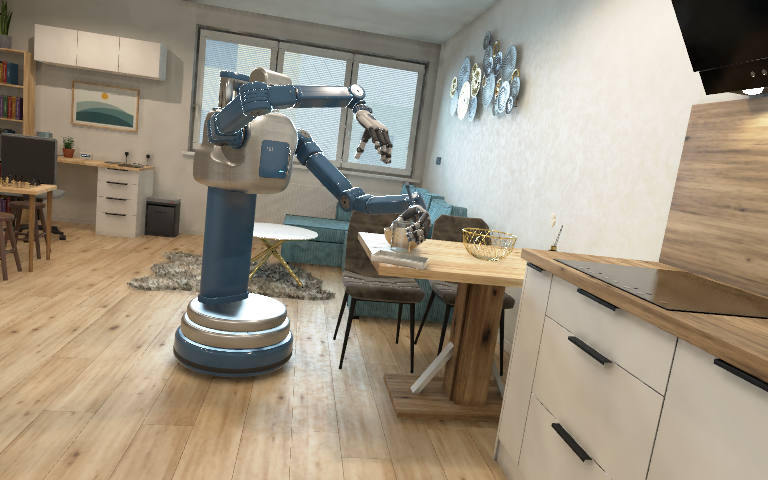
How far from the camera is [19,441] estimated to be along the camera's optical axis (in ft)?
6.147

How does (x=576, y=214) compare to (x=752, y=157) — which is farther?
(x=576, y=214)

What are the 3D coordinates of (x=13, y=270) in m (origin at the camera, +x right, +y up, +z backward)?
(-2.782, -0.229, -3.875)

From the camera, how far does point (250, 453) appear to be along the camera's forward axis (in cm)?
198.0

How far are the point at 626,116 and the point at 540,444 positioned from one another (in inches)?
62.08

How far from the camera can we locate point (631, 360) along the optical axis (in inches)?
53.56

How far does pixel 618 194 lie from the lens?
2.450 m

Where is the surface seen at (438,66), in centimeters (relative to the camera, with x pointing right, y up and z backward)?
(66.0, 210.0, -624.7)

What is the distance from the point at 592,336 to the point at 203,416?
1.607m

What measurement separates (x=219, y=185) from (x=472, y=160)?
265.2cm

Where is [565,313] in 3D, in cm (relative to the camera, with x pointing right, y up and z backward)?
(60.1, -24.3, -170.8)

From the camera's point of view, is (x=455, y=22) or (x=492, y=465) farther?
(x=455, y=22)

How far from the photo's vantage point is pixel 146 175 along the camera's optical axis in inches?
224.25

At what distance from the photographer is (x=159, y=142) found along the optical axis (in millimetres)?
5931

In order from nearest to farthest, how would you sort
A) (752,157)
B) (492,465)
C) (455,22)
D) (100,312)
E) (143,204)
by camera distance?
1. (752,157)
2. (492,465)
3. (100,312)
4. (455,22)
5. (143,204)

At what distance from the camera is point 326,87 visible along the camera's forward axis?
2.123 metres

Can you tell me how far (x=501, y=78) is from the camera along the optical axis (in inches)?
159.23

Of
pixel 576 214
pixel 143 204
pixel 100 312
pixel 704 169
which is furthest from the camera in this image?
pixel 143 204

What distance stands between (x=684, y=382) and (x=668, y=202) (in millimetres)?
1157

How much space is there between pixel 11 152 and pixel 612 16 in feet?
16.009

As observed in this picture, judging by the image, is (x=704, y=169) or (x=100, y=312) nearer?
(x=704, y=169)

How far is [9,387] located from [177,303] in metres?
1.401

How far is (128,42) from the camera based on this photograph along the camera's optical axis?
214.72 inches
